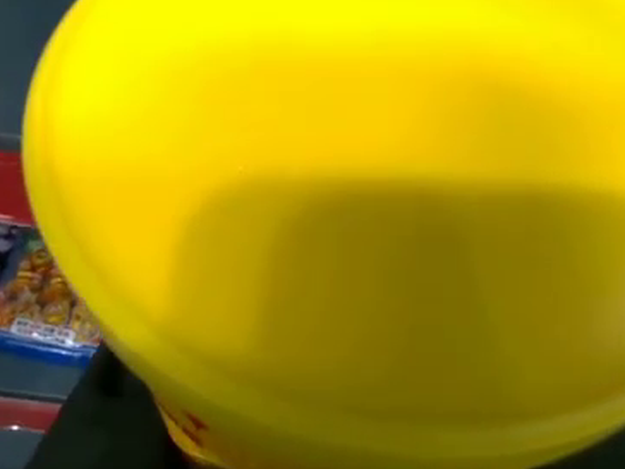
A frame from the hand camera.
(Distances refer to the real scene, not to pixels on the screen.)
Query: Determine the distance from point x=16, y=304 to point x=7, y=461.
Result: About 17.8 in, straight-line.
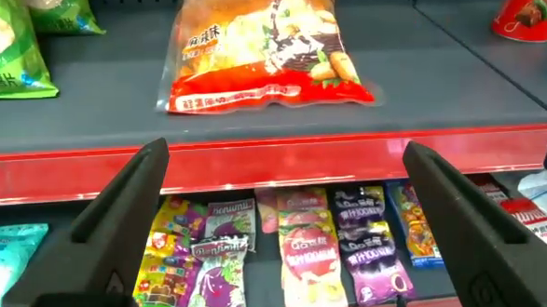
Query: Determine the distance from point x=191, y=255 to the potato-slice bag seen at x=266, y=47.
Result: About 17.8 in, straight-line.
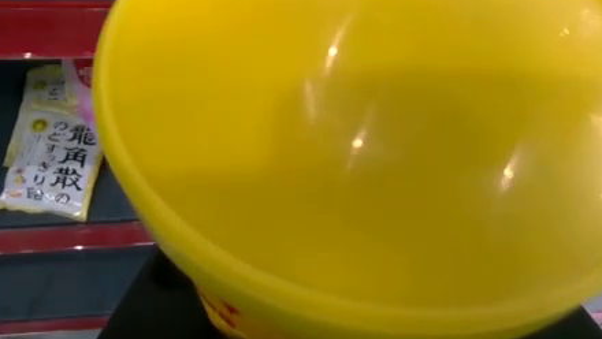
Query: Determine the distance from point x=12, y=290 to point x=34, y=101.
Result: About 20.1 in, straight-line.
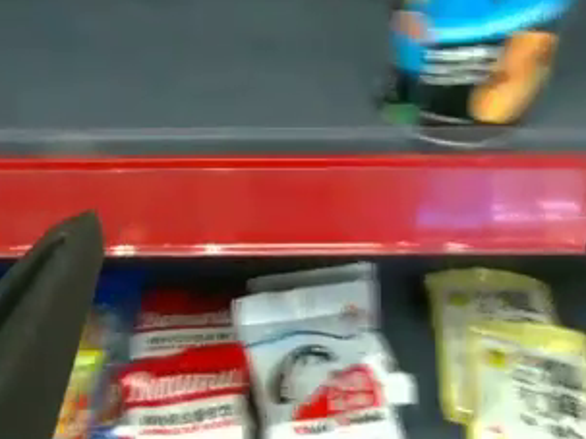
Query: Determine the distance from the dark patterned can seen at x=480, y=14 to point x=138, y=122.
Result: About 5.4 in, straight-line.
